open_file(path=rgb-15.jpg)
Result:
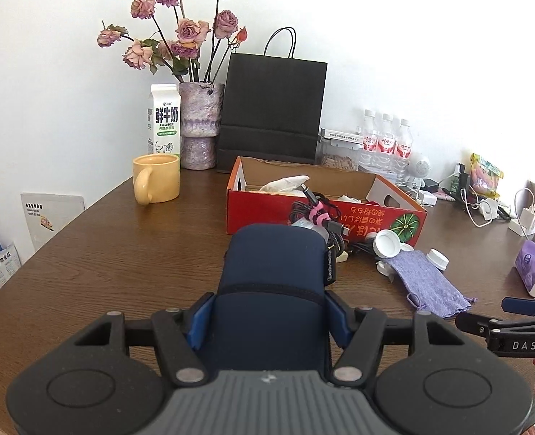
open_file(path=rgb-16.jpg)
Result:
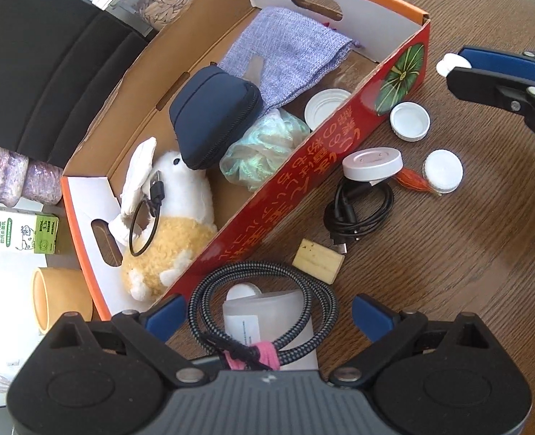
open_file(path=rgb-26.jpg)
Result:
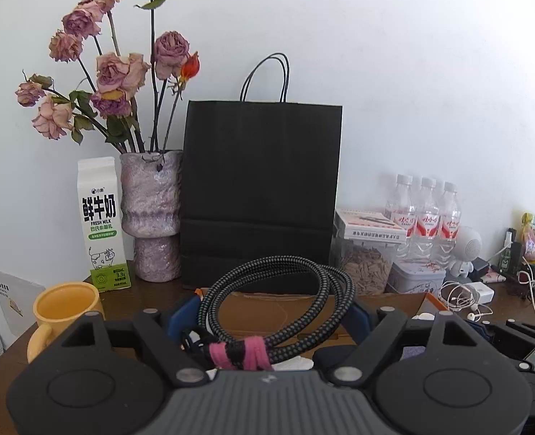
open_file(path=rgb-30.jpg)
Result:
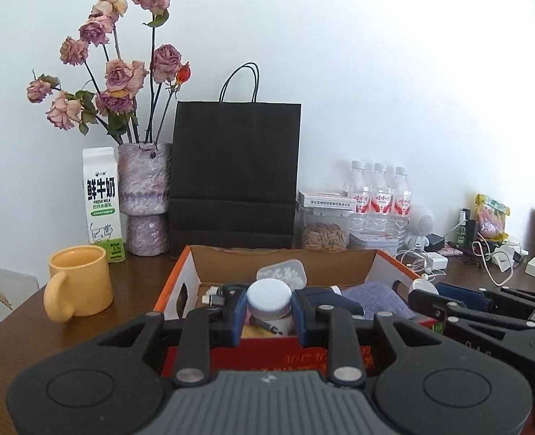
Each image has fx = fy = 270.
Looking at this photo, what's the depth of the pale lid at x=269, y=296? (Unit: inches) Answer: 5.0
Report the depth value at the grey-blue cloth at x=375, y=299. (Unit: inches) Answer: 13.4
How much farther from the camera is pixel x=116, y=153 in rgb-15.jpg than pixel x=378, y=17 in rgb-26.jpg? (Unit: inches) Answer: 14.3
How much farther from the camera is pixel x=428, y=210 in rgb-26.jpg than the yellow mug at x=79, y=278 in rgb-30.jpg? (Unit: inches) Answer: 8.1
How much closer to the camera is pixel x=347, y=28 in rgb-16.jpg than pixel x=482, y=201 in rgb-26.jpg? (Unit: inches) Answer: 13.5
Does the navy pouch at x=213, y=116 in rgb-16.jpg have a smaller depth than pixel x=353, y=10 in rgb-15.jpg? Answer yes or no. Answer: yes
